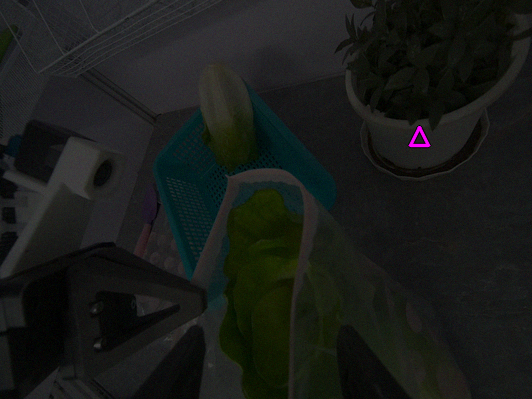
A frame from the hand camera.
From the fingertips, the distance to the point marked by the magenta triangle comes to 0.271 meters.
